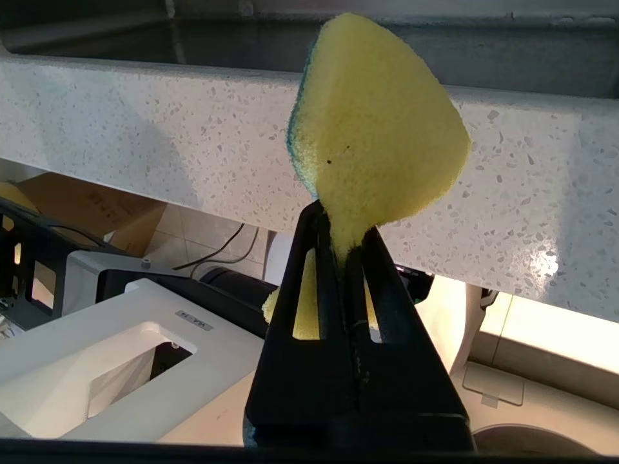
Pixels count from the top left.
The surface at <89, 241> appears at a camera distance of 492 mm.
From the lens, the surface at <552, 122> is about 181 mm away.
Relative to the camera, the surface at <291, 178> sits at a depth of 257 mm.
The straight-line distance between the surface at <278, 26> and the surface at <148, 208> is 1325 mm.
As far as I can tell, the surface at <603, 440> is 1026 mm from the camera.
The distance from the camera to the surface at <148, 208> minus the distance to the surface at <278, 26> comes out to 1178 mm.
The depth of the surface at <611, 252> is 192 mm.
